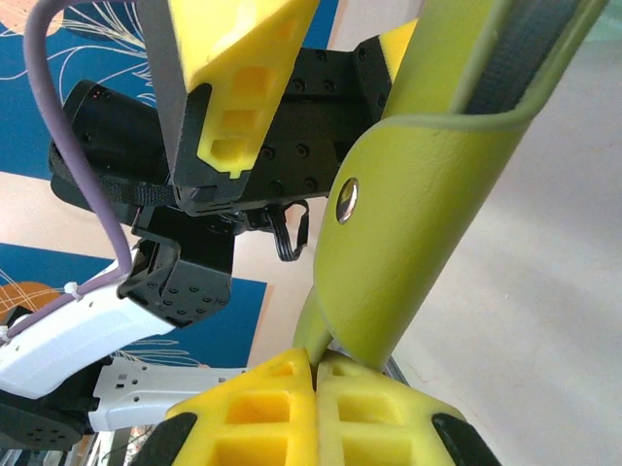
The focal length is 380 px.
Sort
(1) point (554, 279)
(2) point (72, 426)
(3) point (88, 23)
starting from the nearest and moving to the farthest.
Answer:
(1) point (554, 279) → (2) point (72, 426) → (3) point (88, 23)

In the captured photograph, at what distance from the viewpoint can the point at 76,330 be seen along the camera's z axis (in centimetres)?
29.3

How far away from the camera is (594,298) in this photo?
0.261 m

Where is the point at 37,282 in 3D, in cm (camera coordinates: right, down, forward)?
(-48.0, 8.7, 66.7)

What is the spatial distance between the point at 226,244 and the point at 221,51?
186 mm

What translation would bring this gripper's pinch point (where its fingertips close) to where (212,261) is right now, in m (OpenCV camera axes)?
(-0.064, -0.015, 0.153)

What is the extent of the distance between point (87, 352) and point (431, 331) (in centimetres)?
34.2

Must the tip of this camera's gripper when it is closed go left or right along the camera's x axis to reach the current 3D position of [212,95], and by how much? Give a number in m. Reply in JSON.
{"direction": "left", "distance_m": 0.025}

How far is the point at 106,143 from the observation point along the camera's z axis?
19.5 cm

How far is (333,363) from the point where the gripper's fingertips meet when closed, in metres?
0.013

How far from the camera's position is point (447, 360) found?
0.395 m

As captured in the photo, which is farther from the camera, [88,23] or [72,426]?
[88,23]

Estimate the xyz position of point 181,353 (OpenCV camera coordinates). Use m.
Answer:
(-0.252, 0.239, 0.750)

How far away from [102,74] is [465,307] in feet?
1.967

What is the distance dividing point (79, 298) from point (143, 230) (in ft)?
0.366

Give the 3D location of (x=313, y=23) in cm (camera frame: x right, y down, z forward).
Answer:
(0.7, -33.0, 59.8)

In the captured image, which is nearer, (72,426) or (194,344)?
(72,426)

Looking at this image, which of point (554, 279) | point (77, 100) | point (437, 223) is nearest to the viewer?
point (437, 223)

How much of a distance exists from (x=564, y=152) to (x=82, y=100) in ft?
1.115

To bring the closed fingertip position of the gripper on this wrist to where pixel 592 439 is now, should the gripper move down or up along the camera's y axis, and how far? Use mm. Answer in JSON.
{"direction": "down", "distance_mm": 101}

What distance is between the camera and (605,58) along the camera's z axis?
28.5cm

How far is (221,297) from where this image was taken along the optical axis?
0.870 ft

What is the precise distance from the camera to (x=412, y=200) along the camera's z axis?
2.41 inches

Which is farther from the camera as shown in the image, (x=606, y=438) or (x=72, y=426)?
(x=72, y=426)

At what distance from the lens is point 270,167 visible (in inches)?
5.96

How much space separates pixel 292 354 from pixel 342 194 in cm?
3.9

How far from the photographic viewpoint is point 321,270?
0.079 m
